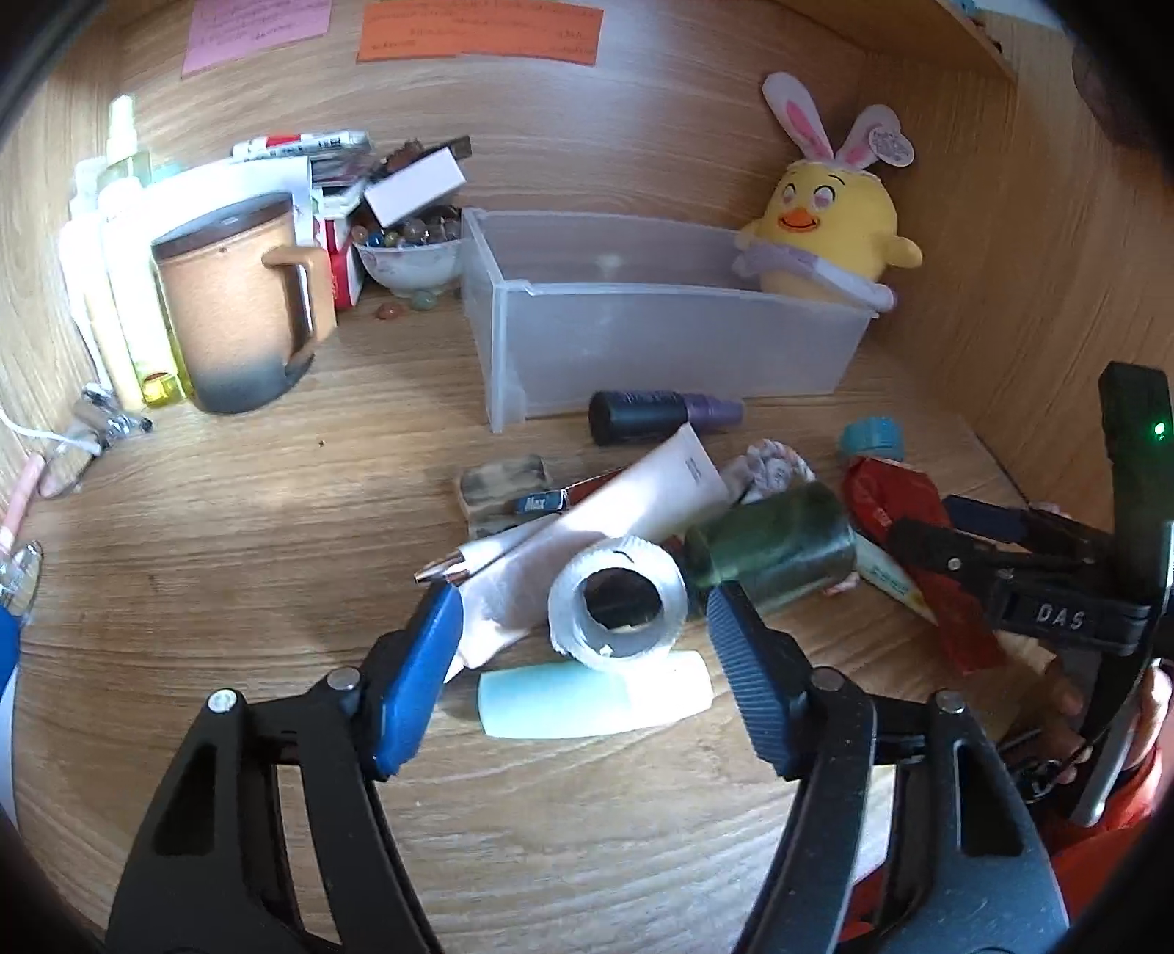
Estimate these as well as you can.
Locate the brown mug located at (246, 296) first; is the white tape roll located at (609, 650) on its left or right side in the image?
right

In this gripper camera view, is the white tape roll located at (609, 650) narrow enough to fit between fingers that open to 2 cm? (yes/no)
no

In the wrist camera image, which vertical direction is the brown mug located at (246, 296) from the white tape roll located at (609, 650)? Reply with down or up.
up

